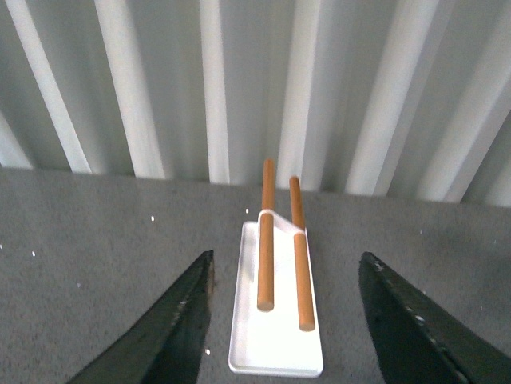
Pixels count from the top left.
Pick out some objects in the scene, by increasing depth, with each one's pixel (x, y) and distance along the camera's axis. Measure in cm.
wooden dowel: [265, 296]; 27.9 cm
wooden dowel: [304, 292]; 31.5 cm
white tray: [272, 342]; 38.4 cm

